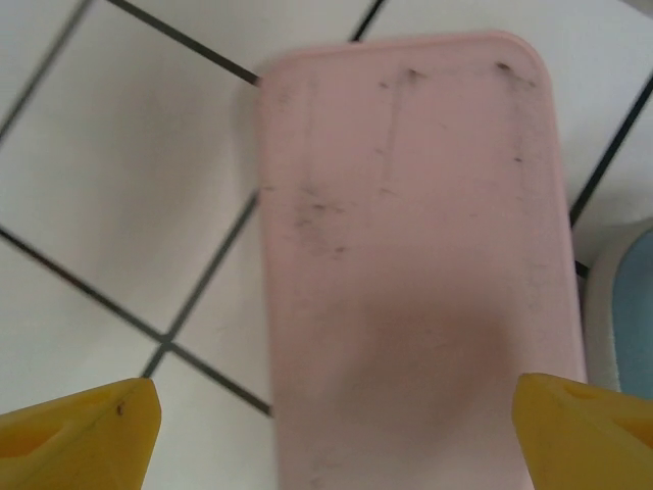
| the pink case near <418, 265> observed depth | 13 cm |
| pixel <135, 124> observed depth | 15 cm |
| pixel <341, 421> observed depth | 13 cm |
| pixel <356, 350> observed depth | 13 cm |
